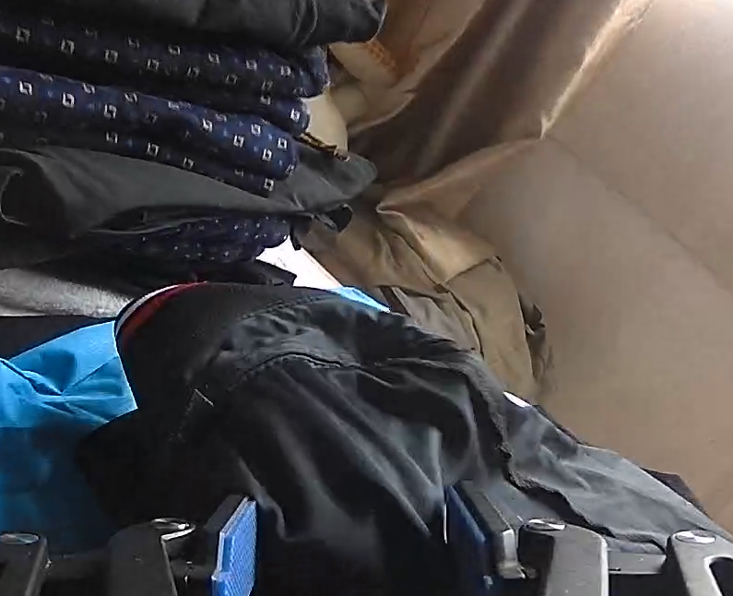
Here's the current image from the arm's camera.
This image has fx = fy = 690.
> whats closer to the camera pixel (239, 475) or pixel (673, 62)
Pixel (239, 475).
> Quick check: how far is pixel (673, 62) from pixel (484, 244)?
40.7 centimeters.
> Report the depth value at pixel (396, 162).
103.4 centimeters.
> Given pixel (597, 329) and pixel (261, 166), return the one farther from the camera.
Pixel (597, 329).
